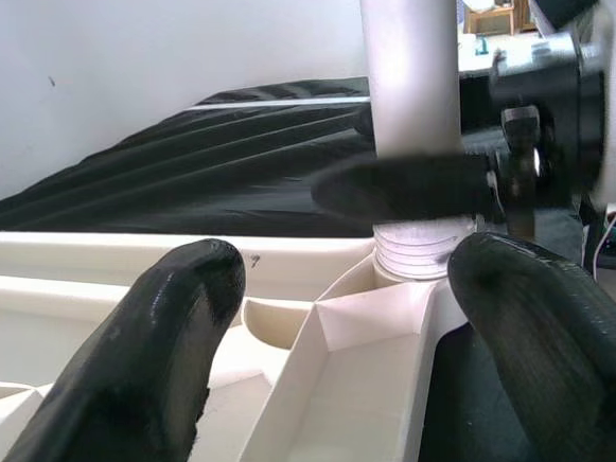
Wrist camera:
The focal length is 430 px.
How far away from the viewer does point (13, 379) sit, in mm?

Looks like 213mm.

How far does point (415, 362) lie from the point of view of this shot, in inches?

The camera is 7.0in from point (415, 362).

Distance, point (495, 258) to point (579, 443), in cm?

The distance is about 3.4cm.

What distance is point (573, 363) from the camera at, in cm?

About 6.0cm from the camera.

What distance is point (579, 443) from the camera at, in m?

The depth is 0.060m.

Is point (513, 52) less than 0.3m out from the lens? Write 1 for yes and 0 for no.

1

